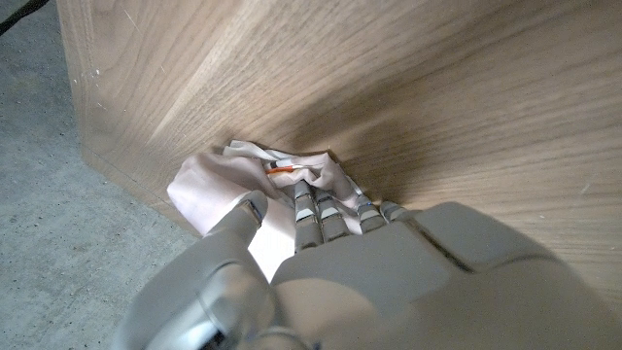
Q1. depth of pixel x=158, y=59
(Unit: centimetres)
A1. Close to 18.4 centimetres.

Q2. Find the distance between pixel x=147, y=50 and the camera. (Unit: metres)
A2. 0.180 metres.

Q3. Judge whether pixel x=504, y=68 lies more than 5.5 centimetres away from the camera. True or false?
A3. true

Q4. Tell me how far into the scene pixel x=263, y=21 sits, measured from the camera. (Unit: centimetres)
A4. It's 12.5 centimetres away.

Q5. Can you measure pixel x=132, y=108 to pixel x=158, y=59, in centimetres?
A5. Estimated: 12.8 centimetres.

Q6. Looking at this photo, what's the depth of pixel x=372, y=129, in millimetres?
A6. 151 millimetres or so.

